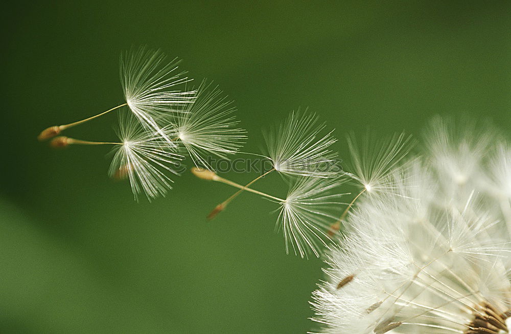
Can you estimate how far the slender stem at [245, 188] is from the flying dandelion seed at [144, 91]? Answer in a sentence. -> Taking depth into account, the flying dandelion seed at [144, 91] and the slender stem at [245, 188] are 15mm apart.
Judge whether the flying dandelion seed at [144, 91] lies more than 90mm away from the camera. -> no
What's the length of the vector from pixel [360, 275] to pixel [58, 173]? Answer in a sentence. -> The distance separating pixel [360, 275] and pixel [58, 173] is roughly 45mm.
Estimate, in the real 3D scene, the distance from pixel [502, 252] to pixel [7, 77]. Answer in a sentence. -> A straight line from pixel [502, 252] to pixel [7, 77] would be 67mm long.
Is the camera more than 100mm away from the slender stem at [245, 188]? -> no
How far does pixel [502, 252] lie from the point of view of this shot? Answer in a sentence. -> Pixel [502, 252] sits 63mm from the camera.
Is pixel [360, 275] further back in the scene than pixel [7, 77]? -> no
What's the camera depth reading for pixel [58, 173]? Answer in a sentence. -> The camera depth at pixel [58, 173] is 86mm.
